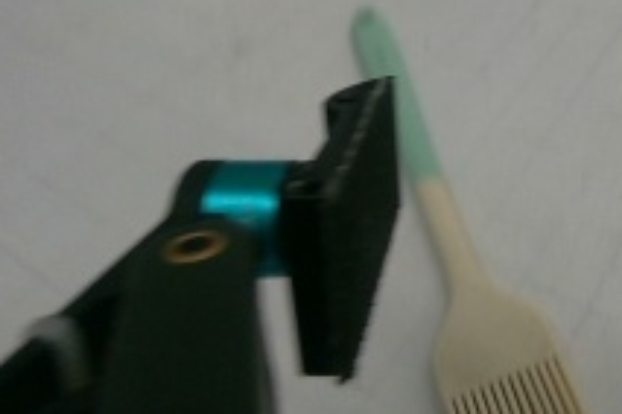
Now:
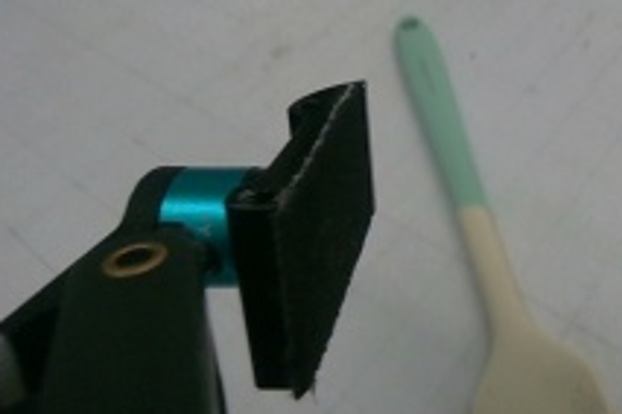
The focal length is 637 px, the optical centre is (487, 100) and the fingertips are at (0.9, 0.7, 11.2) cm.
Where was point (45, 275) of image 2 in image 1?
[20, 268]
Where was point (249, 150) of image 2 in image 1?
[217, 142]
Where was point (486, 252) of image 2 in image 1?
[444, 219]
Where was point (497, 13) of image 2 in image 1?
[449, 2]
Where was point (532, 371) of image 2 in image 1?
[488, 319]
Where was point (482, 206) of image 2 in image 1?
[439, 178]
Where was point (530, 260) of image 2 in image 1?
[484, 225]
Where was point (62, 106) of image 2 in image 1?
[26, 108]
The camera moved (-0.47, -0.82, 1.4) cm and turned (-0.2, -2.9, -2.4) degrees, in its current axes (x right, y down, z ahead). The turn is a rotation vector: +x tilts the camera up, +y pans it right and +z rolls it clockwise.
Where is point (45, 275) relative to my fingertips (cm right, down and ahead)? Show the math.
In image 1: (20, 268)
Lens distortion: small
With the camera's turn undone = (20, 268) rotated by (0.2, 2.9, 2.4) degrees = (62, 241)
Disparity in y = 241 - 275 = -34 px
Pixels from centre = 241 - 100 = 141 px
Depth = (focal length · move down - pixels from centre · move ahead) / disparity = (637 · (-0.82) - 141 · 1.4) / (-34) = (-522.34 - 197.4) / (-34) = -719.74 / (-34) = 21.2 cm
Right of the camera ≈ -14.9 cm
Down from the camera ≈ 5.9 cm
From the fingertips = (right, down, depth) - fingertips = (-14.9, 5.9, 21.2) - (0.9, 0.7, 11.2) = (-15.8, 5.2, 10.0) cm
Between the fingers? no
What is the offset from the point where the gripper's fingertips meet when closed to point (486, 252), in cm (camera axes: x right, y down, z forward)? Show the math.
In image 1: (444, 219)
Lens distortion: small
With the camera's turn undone = (444, 219) rotated by (0.2, 2.9, 2.4) degrees = (471, 215)
Disparity in y = 215 - 252 = -37 px
Pixels from centre = 215 - 100 = 115 px
Depth = (focal length · move down - pixels from centre · move ahead) / disparity = (637 · (-0.82) - 115 · 1.4) / (-37) = (-522.34 - 161) / (-37) = -683.34 / (-37) = 18.5 cm
Right of the camera = (x - centre x) · depth / focal length = (486 - 487) · 18.5 / 637 = 0.0 cm
Down from the camera = (y - centre y) · depth / focal length = (252 - 100) · 18.5 / 637 = 4.4 cm
From the fingertips = (right, down, depth) - fingertips = (0.0, 4.4, 18.5) - (0.9, 0.7, 11.2) = (-0.9, 3.7, 7.3) cm
Between the fingers? no
